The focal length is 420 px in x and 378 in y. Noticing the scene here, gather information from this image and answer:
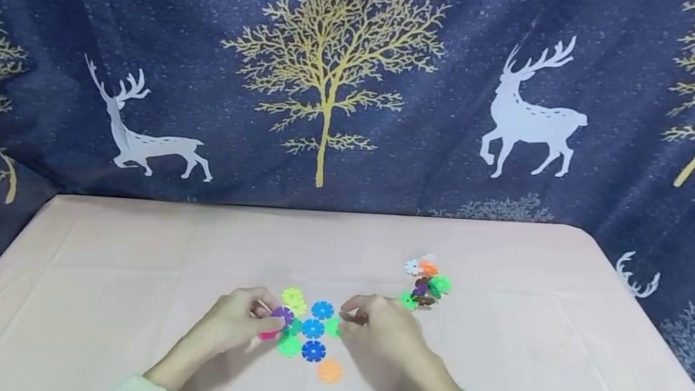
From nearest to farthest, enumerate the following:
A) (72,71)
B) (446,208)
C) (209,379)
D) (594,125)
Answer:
(209,379), (72,71), (594,125), (446,208)

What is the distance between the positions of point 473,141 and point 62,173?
704mm

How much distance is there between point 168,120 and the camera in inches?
23.10

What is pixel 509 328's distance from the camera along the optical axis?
614mm

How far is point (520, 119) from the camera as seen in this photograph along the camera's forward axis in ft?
2.25

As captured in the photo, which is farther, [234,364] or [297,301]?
[297,301]

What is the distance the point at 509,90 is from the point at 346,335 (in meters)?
0.46

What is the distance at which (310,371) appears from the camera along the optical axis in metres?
0.53

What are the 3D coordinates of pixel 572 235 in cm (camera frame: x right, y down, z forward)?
(40.7, 8.3, 81.1)

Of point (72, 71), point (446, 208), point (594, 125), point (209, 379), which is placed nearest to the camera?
point (209, 379)

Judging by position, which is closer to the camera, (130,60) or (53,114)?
(130,60)

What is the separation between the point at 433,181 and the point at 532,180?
0.17m

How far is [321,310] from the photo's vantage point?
0.61 metres

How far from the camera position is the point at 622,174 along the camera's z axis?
2.492 feet

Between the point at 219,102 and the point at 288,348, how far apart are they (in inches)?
15.37

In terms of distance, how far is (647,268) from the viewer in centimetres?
79.1

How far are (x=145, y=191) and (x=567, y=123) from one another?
2.355 ft

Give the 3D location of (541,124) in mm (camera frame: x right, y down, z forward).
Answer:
(298, -122, 690)

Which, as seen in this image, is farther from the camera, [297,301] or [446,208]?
[446,208]

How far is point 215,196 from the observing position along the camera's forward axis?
2.460ft

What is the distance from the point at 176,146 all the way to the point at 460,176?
19.03 inches

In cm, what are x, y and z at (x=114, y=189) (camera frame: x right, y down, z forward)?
(-43.5, -1.3, 74.7)

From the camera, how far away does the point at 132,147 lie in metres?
0.62
